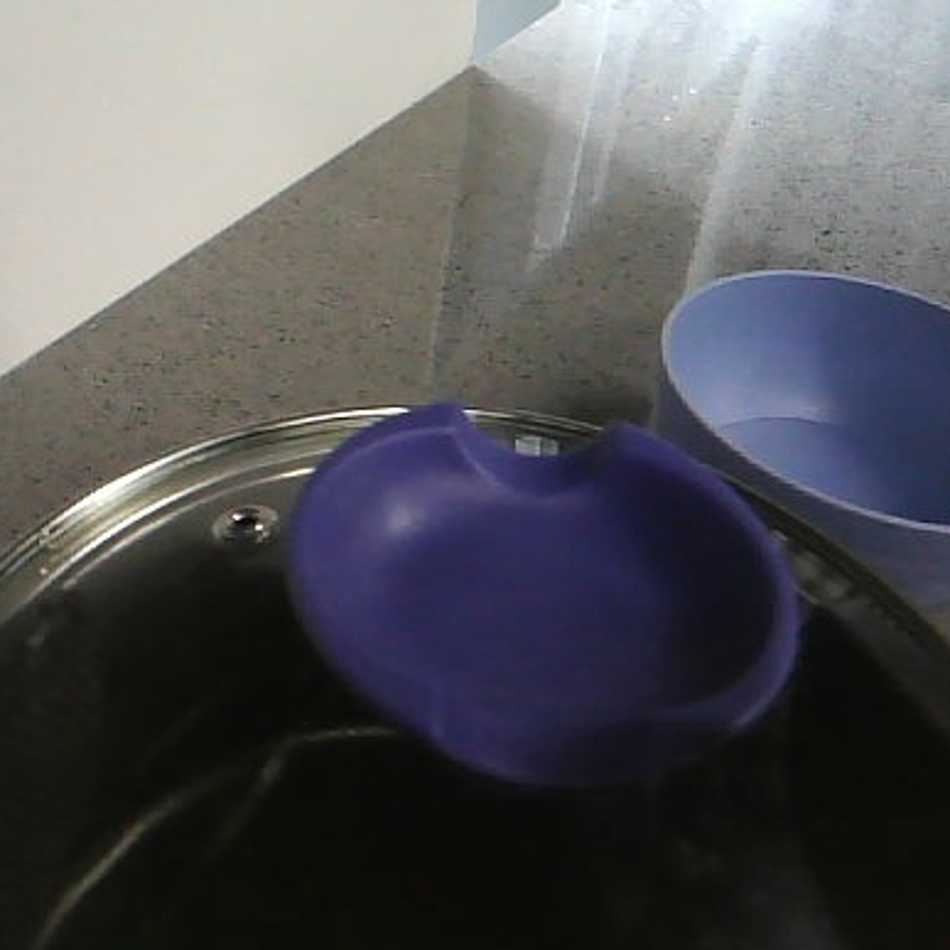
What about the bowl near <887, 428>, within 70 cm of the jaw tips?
yes

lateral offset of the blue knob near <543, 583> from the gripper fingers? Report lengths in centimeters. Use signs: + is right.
+1.2

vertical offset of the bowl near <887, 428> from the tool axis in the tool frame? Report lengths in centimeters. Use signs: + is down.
+13.4

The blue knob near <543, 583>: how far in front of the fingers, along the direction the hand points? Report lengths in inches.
1.4

